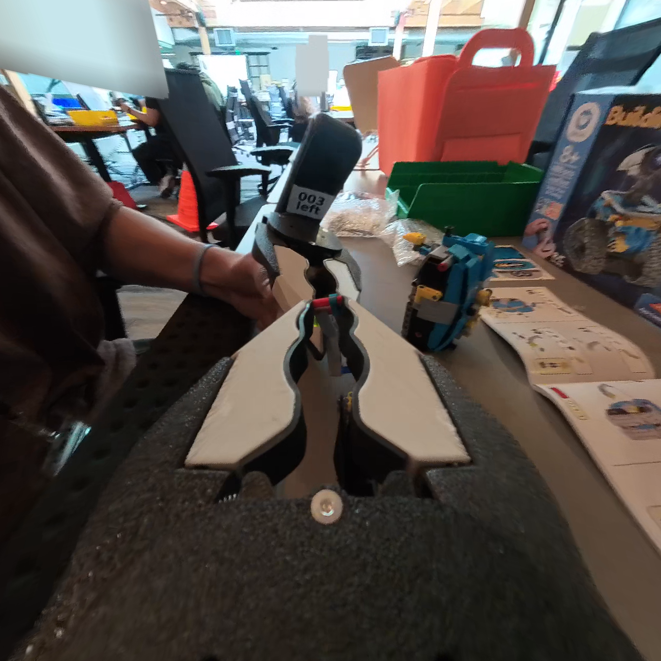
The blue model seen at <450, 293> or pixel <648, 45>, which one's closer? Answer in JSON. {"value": "blue model seen at <450, 293>"}
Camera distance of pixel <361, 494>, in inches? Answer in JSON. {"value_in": 7.9}
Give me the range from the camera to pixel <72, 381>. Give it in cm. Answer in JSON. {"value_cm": 31.8}
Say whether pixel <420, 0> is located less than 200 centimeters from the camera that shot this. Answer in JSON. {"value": false}
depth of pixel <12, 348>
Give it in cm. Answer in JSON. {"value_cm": 25.6}
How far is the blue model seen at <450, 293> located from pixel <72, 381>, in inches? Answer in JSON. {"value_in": 16.7}
